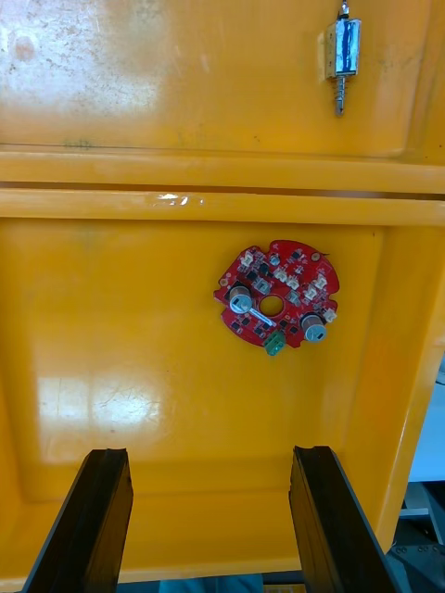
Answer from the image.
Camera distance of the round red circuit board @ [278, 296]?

27.9 cm

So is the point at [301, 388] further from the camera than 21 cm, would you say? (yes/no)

yes

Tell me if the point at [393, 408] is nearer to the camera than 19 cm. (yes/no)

no

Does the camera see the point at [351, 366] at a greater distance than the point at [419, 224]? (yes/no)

yes

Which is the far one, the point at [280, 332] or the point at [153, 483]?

the point at [153, 483]

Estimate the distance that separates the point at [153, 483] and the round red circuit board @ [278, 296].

21.7 cm

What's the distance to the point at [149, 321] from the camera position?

28.6 cm

